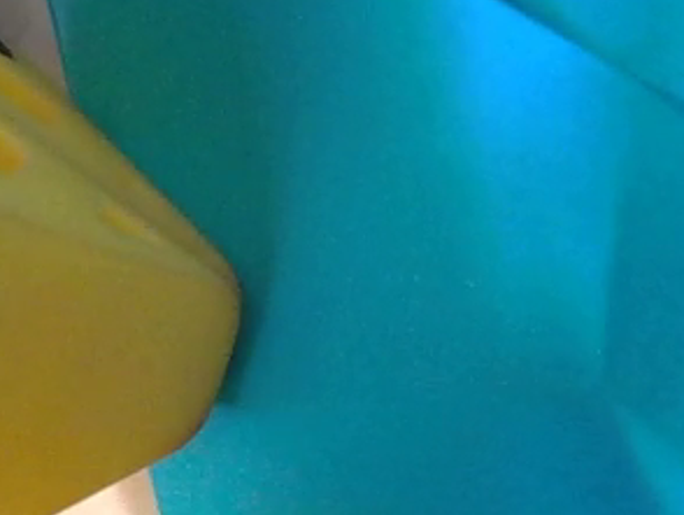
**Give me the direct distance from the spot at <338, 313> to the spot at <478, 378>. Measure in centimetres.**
Straight line: 1.3 centimetres.

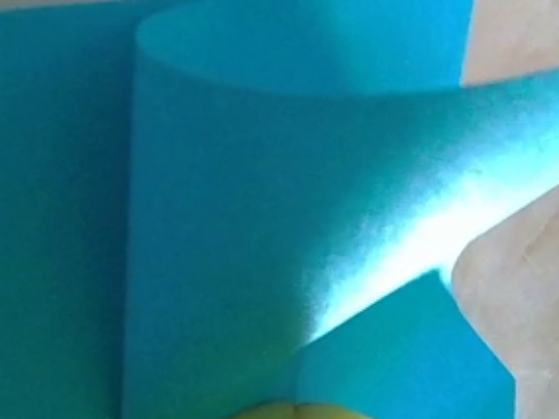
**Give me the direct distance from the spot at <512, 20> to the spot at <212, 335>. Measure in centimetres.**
Straight line: 6.4 centimetres.

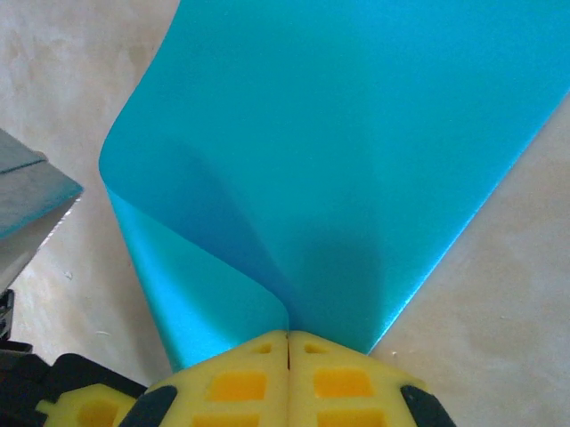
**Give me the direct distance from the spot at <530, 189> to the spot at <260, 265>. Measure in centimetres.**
Straight line: 6.4 centimetres.

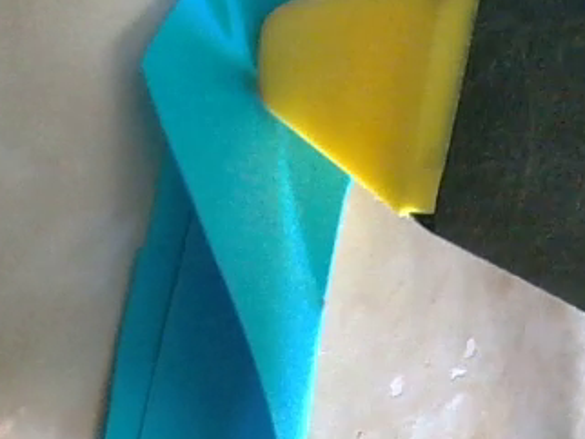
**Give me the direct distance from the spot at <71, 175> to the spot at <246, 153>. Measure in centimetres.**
Straight line: 3.1 centimetres.

